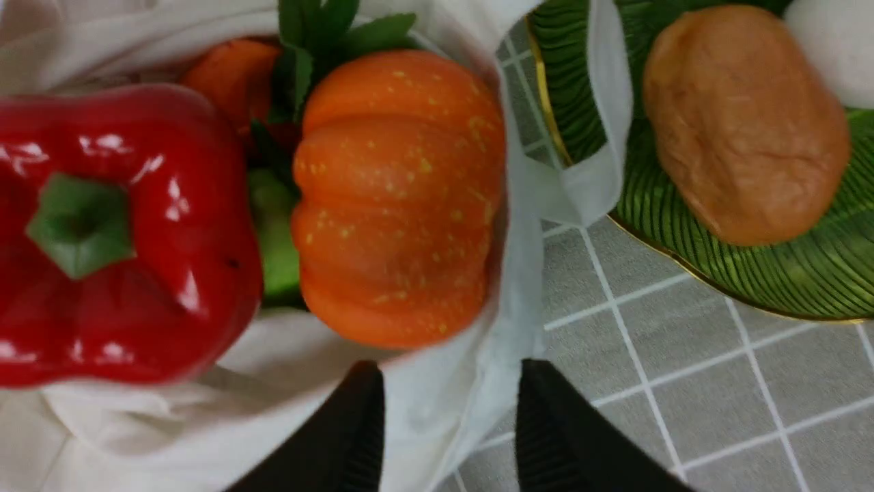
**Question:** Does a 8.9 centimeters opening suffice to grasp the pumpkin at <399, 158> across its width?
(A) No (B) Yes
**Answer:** (B) Yes

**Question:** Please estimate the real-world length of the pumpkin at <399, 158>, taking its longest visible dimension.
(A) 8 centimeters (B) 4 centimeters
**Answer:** (A) 8 centimeters

